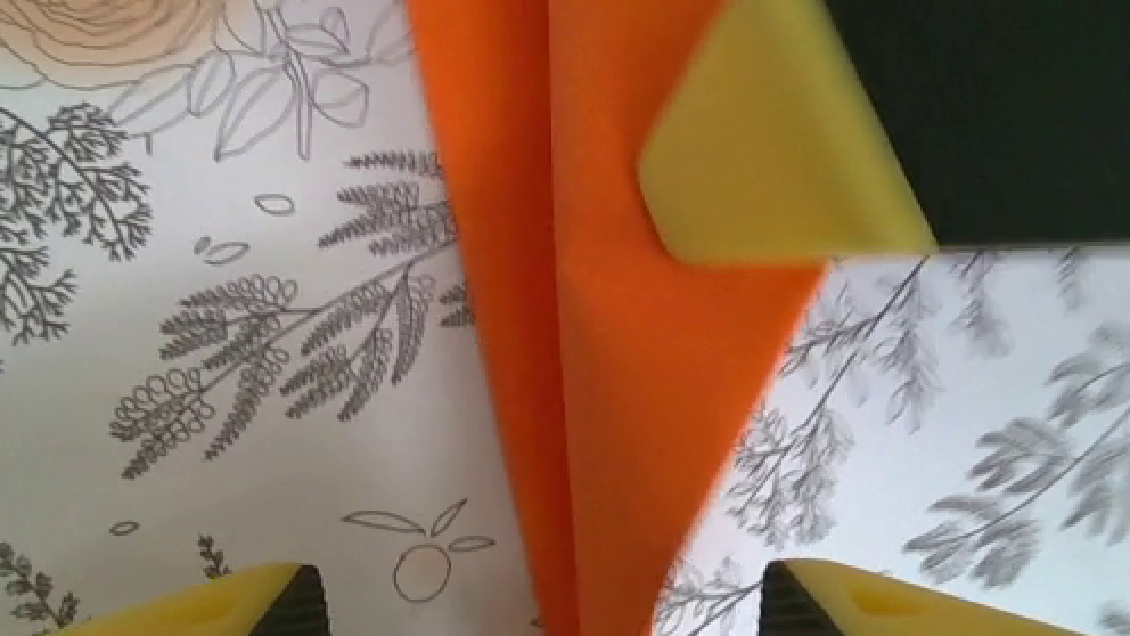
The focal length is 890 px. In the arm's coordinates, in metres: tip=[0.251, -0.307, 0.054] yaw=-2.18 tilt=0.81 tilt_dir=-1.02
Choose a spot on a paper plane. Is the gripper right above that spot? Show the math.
Paper plane: pixel (625, 411)
Where the gripper would land: (437, 581)
Error right in the picture ~ 0.019 m
Error up in the picture ~ 0.023 m
Picture right, in the arm's axes = (cos(yaw), sin(yaw)) = (cos(-2.18), sin(-2.18)) = (-0.572, -0.820)
Picture up, in the arm's axes = (-sin(yaw), cos(yaw)) = (0.820, -0.572)
Move = error right * picture right + error up * picture up = 0.019 * (-0.572, -0.820) + 0.023 * (0.820, -0.572) = (0.008, -0.029) m
Target = tip + move = (0.251, -0.307) + (0.008, -0.029) = (0.259, -0.336) m
Length of the move = sqrt(0.008**2 + (-0.029)**2) = 0.030 m
Lined up (within 0.02 m)? 0.030 >= 0.02, so no
